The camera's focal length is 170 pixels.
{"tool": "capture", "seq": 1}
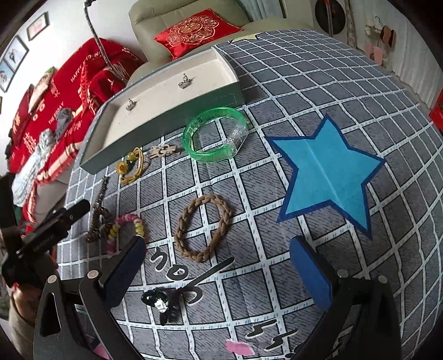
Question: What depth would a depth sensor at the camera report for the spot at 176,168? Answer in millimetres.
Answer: approximately 187 millimeters

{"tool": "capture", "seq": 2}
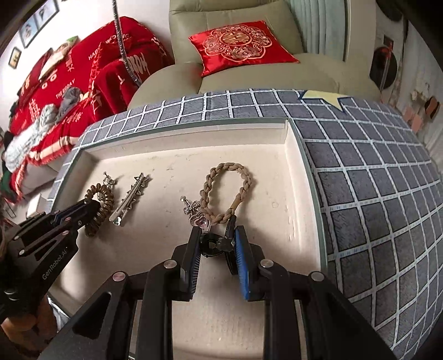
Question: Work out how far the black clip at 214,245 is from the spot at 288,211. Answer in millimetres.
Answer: approximately 67 millimeters

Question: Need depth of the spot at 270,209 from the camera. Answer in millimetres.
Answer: approximately 137 millimeters

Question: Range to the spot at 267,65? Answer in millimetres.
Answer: approximately 500 millimeters

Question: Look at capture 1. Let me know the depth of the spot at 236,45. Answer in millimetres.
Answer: approximately 312 millimeters

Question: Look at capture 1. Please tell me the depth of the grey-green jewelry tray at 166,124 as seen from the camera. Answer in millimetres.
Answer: approximately 207 millimeters

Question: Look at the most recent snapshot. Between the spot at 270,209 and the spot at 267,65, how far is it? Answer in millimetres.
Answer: approximately 620 millimeters

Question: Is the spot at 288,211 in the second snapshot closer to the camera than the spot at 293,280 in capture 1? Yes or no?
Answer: no

